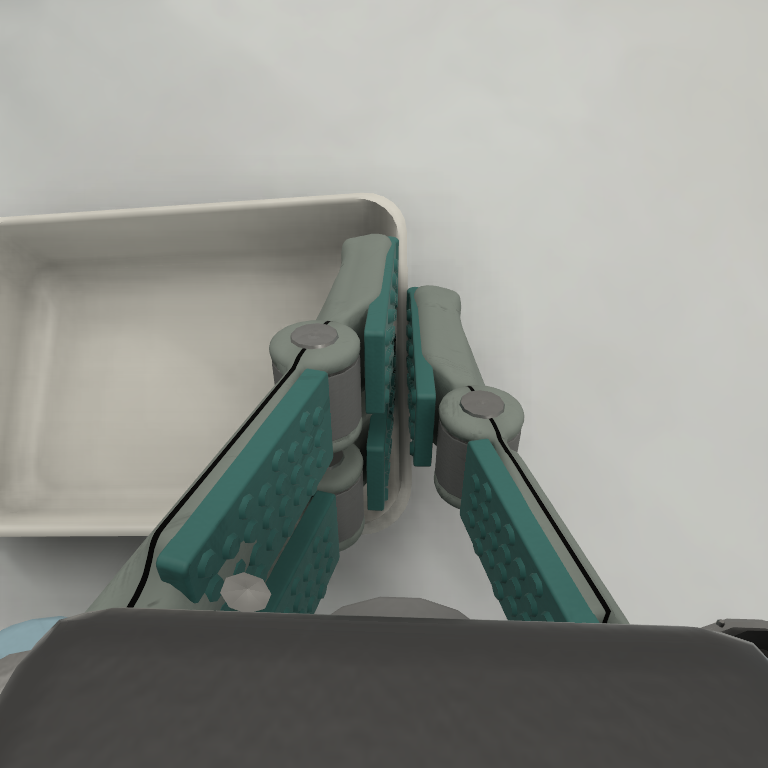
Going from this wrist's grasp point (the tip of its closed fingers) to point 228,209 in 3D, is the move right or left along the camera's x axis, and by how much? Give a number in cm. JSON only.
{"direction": "left", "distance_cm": 4.7}

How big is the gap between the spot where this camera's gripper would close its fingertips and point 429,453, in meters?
0.033

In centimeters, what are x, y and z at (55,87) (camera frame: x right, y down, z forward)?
(-12.2, -11.0, 20.6)

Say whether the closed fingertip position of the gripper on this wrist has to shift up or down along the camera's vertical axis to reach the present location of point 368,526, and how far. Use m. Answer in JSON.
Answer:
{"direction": "down", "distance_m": 0.042}

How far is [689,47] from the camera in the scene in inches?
7.97

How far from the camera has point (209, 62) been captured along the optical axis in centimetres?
20.7

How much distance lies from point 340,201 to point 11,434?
0.122 meters

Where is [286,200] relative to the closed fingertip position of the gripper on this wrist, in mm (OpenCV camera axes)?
(-31, -42, 20)

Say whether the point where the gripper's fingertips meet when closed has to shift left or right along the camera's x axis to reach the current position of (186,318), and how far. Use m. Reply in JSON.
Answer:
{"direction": "left", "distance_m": 0.067}

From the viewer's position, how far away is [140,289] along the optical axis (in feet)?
0.595

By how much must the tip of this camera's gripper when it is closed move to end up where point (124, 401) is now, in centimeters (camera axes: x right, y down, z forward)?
(-8.5, 1.4, 4.1)

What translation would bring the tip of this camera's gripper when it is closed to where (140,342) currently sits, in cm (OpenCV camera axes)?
(-8.2, -0.5, 4.5)

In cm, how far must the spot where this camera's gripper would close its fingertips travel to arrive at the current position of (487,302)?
6.2

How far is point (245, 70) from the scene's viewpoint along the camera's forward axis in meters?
0.206

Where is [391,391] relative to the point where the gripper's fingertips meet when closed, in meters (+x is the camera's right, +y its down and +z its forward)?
(-0.002, 0.010, 0.002)

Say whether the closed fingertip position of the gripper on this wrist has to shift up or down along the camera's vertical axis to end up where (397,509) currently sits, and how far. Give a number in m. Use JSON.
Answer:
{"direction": "down", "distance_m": 0.038}

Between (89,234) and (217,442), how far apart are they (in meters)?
0.072

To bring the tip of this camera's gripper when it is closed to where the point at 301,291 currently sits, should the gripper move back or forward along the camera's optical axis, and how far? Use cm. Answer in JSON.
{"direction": "forward", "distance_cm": 4.3}

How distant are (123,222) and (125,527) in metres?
0.085

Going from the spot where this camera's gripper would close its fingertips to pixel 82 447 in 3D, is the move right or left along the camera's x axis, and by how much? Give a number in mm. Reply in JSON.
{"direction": "left", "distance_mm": 97}
